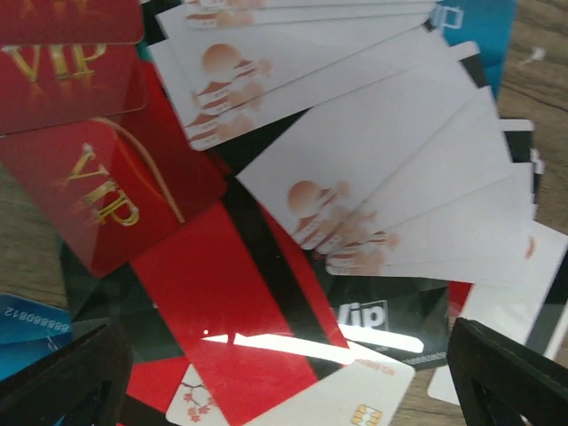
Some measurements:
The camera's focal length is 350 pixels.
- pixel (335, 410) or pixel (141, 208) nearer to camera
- pixel (141, 208)
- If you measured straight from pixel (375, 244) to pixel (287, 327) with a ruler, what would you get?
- 0.045 m
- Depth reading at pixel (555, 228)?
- 0.147 m
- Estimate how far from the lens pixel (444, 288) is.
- 0.140 m
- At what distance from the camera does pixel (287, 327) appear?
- 0.130 m
